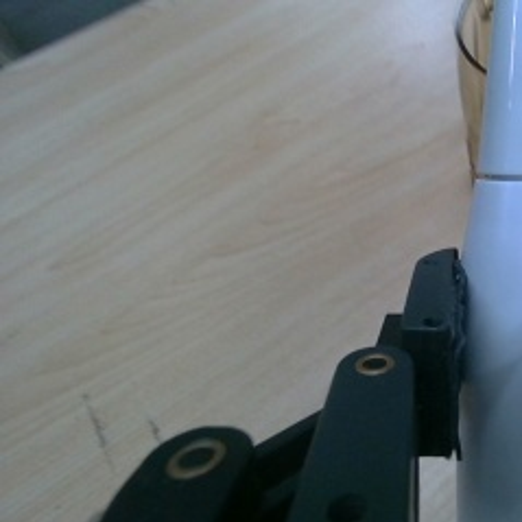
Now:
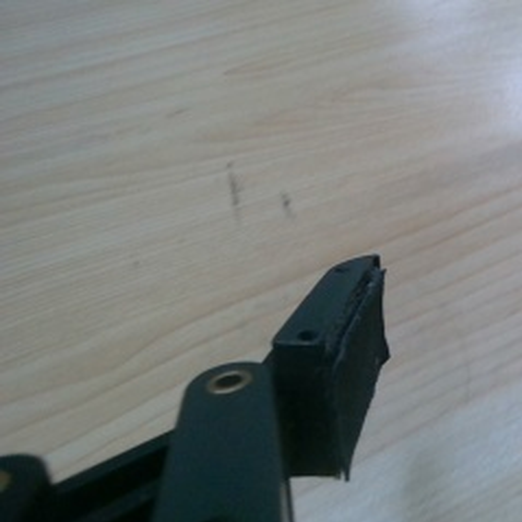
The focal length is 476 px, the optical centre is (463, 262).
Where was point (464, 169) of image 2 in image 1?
[320, 345]
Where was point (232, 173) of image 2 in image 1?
[91, 407]
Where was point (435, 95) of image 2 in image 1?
[278, 253]
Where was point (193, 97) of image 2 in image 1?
[21, 311]
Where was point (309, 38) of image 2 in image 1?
[131, 198]
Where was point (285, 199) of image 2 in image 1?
[153, 427]
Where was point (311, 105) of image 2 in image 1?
[154, 296]
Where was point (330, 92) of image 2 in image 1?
[171, 273]
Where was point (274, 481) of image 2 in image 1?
on the gripper
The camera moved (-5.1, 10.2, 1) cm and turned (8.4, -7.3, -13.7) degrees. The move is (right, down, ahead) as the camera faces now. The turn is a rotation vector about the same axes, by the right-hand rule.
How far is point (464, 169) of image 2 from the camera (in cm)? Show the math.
In image 1: (320, 345)
Lens distortion: small
With the camera's turn undone = (320, 345) rotated by (-8.4, 7.3, 13.7) degrees = (356, 385)
Disparity in y = 385 - 169 = 216 px
Pixels from centre = 385 - 262 = 123 px
Depth = (focal length × move down - pixels from centre × move ahead) / disparity = (476 × 10.2 - 123 × 1) / 216 = (4855.2 - 123) / 216 = 4732.2 / 216 = 21.9 cm
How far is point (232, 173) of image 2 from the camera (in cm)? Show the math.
In image 1: (91, 407)
Lens distortion: small
With the camera's turn undone = (91, 407) rotated by (-8.4, 7.3, 13.7) degrees = (138, 386)
Disparity in y = 386 - 173 = 213 px
Pixels from centre = 386 - 262 = 124 px
Depth = (focal length × move down - pixels from centre × move ahead) / disparity = (476 × 10.2 - 124 × 1) / 213 = (4855.2 - 124) / 213 = 4731.2 / 213 = 22.2 cm
